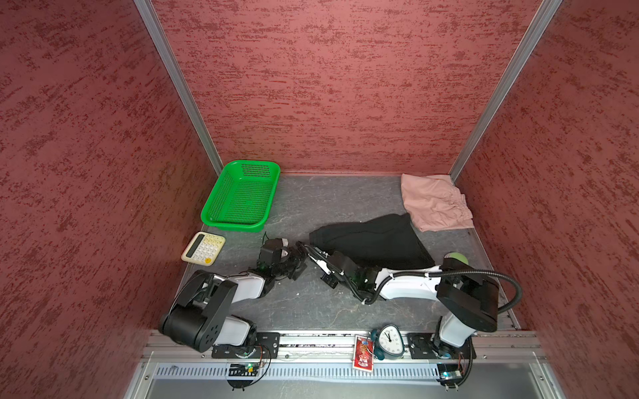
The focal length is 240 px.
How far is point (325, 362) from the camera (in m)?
0.733
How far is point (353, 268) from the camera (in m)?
0.662
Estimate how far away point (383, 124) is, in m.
1.035
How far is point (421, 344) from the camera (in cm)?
75.3
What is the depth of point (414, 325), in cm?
80.3
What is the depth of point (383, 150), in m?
1.151
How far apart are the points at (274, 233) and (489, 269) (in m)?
0.895
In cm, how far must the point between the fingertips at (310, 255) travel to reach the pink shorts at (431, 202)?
59.9
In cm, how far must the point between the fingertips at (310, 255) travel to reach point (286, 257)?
12.3
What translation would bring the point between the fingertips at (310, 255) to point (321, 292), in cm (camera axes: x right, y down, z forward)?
4.5, 12.2, -4.3
